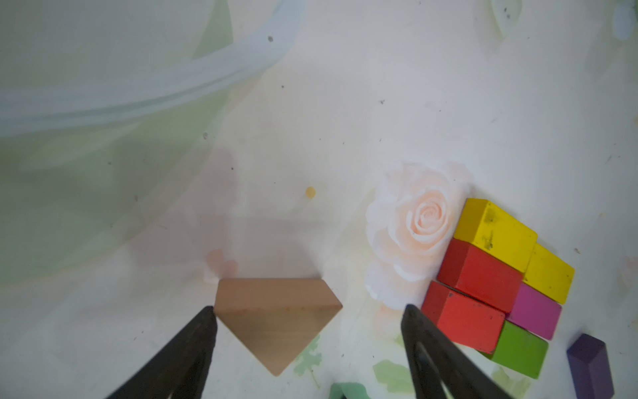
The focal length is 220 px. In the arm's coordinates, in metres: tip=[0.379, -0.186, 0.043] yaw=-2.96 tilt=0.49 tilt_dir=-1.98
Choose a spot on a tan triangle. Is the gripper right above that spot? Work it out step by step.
Tan triangle: at (276, 321)
Where the gripper would land: (308, 311)
Error right in the picture ≈ -0.014 m
Error up in the picture ≈ -0.003 m
Picture right, in the arm's axes = (cos(yaw), sin(yaw)) = (cos(-2.96), sin(-2.96)) = (-0.984, -0.181)
Picture up, in the arm's axes = (-sin(yaw), cos(yaw)) = (0.181, -0.984)
Move = error right × picture right + error up × picture up = -0.014 × (-0.984, -0.181) + (-0.003) × (0.181, -0.984) = (0.013, 0.005) m
New position = tip + move = (0.379, -0.186) + (0.013, 0.005) = (0.392, -0.181) m
Length of the move = √(0.013² + 0.005²) = 0.014 m
Lined up (within 0.02 m)? 0.014 < 0.02, so yes
